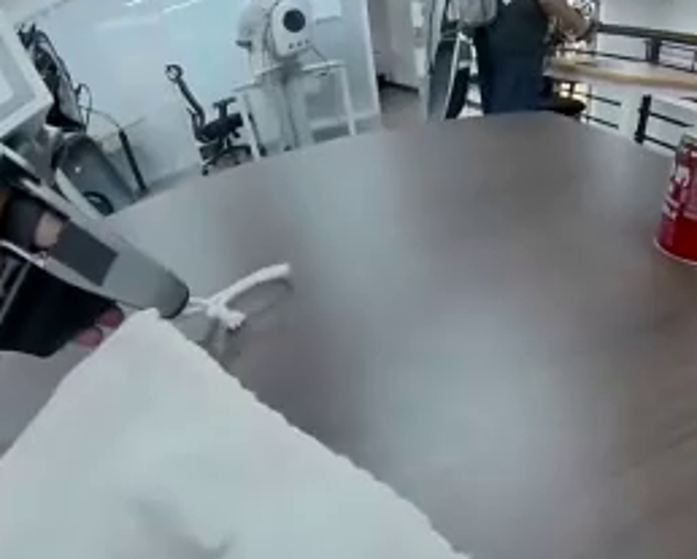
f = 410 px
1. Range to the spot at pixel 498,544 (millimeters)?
Maybe 108 millimetres.
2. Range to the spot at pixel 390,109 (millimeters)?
Maybe 5633 millimetres.
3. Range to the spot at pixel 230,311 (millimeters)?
Maybe 279 millimetres.
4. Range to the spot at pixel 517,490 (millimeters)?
Maybe 124 millimetres.
